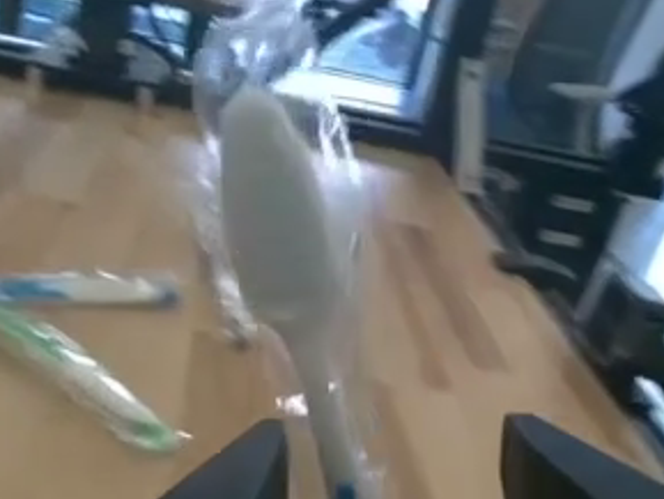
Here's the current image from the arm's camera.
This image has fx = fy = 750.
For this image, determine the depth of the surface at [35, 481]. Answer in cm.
26.1 centimetres
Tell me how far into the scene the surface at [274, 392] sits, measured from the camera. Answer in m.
0.347 metres
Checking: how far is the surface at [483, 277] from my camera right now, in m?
0.532 metres
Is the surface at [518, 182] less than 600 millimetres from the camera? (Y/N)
N
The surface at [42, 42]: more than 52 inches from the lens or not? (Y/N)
N
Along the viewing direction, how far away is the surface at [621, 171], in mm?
851 millimetres
